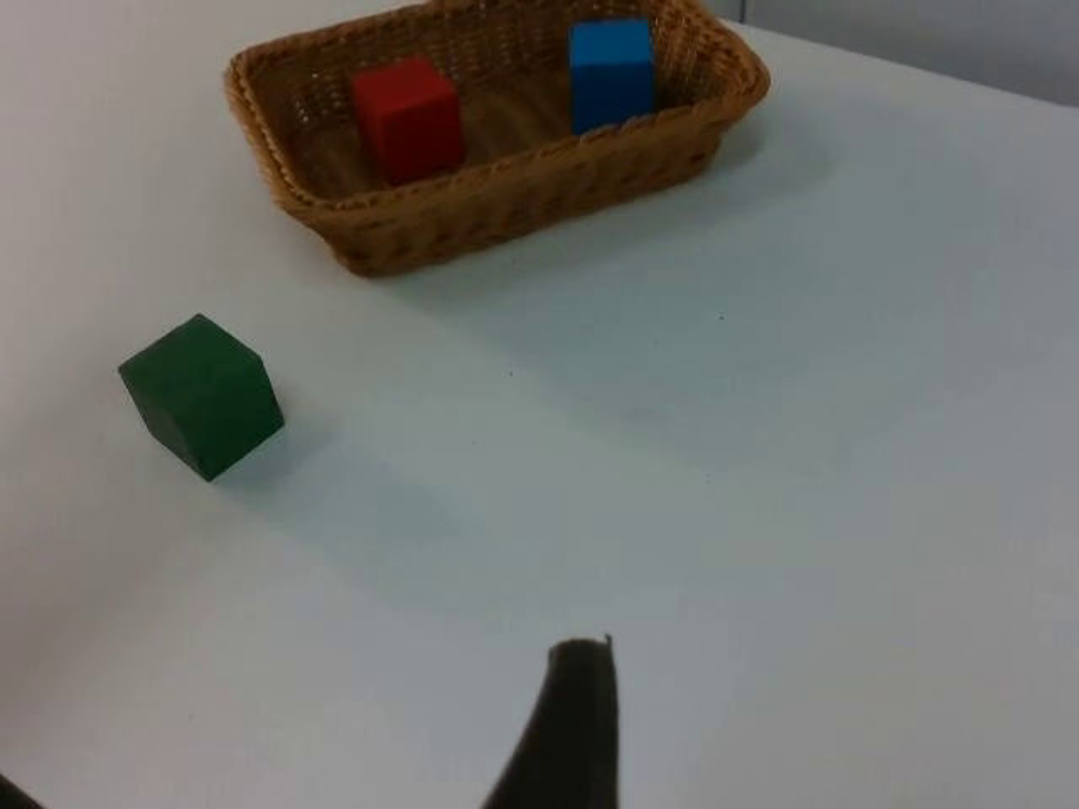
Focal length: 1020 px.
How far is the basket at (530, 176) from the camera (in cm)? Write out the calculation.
Actual size ≈ 29.2 cm
Edge pixels: (263, 176), (746, 46)
Apparent size = √((746 − 263)² + (176 − 46)²) = 500 px
Depth = focal length × actual size ÷ apparent size = 1020 × 29.2 ÷ 500 = 59.6 cm
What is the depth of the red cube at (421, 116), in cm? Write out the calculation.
Actual size ≈ 6.4 cm
Edge pixels: (361, 134), (459, 105)
Apparent size = √((459 − 361)² + (134 − 105)²) = 102 px
Depth = focal length × actual size ÷ apparent size = 1020 × 6.4 ÷ 102 = 64.0 cm
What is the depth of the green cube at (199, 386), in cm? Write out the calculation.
Actual size ≈ 6.8 cm
Edge pixels: (165, 335), (245, 454)
Apparent size = √((245 − 165)² + (454 − 335)²) = 143 px
Depth = focal length × actual size ÷ apparent size = 1020 × 6.8 ÷ 143 = 48.5 cm
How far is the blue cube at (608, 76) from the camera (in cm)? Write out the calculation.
Actual size ≈ 4.8 cm
Edge pixels: (572, 78), (653, 74)
Apparent size = √((653 − 572)² + (78 − 74)²) = 81 px
Depth = focal length × actual size ÷ apparent size = 1020 × 4.8 ÷ 81 = 60.4 cm
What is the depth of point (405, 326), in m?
0.57
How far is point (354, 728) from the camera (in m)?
0.41
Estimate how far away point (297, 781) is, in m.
0.40
